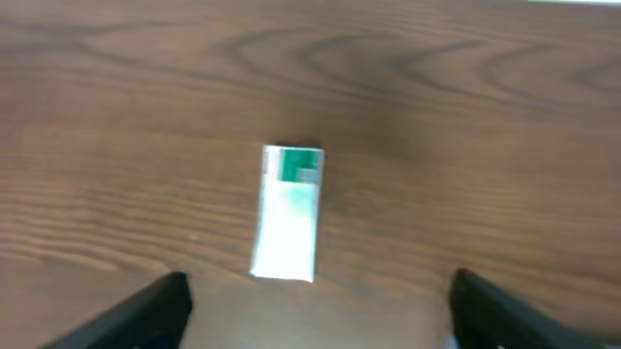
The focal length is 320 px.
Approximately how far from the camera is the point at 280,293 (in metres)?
0.29

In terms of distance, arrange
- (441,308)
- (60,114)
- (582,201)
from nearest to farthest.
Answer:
(441,308), (582,201), (60,114)

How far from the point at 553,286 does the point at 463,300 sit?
27.3cm

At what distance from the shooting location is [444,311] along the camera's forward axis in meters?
0.28

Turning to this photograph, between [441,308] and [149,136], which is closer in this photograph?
[441,308]

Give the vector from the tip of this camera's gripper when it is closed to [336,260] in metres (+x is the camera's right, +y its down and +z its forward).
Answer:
(0.023, 0.046, 0.199)

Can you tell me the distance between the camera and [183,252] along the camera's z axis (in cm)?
29.9

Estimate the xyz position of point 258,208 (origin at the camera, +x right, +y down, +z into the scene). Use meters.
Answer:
(-0.053, 0.033, 0.309)

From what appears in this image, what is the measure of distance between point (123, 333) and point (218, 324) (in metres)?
0.24

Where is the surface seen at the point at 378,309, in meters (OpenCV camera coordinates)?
(0.059, 0.121, 0.282)

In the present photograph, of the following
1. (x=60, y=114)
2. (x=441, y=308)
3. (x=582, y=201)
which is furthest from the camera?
(x=60, y=114)

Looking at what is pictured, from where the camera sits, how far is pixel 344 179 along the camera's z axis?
31.5cm

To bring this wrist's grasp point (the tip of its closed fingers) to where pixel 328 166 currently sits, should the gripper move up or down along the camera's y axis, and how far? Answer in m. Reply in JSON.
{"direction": "up", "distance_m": 0.042}

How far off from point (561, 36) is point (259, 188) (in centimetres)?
37.9

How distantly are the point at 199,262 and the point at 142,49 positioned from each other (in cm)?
25.4

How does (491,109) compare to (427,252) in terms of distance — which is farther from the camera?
(491,109)

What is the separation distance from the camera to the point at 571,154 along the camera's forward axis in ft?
1.04

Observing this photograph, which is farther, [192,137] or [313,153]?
[192,137]

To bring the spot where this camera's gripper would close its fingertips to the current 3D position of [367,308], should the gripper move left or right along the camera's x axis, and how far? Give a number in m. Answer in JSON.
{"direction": "right", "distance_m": 0.050}

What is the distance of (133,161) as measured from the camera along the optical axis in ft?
1.07

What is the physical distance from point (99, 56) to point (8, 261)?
0.23 meters

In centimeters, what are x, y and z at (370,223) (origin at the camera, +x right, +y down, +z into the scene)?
(5.5, 4.7, 30.3)

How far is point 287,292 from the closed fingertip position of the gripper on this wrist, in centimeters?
20.7

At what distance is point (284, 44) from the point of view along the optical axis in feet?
1.18

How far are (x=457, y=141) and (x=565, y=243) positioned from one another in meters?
0.14

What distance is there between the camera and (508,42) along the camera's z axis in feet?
1.16

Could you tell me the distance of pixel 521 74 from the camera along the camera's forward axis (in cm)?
34.3
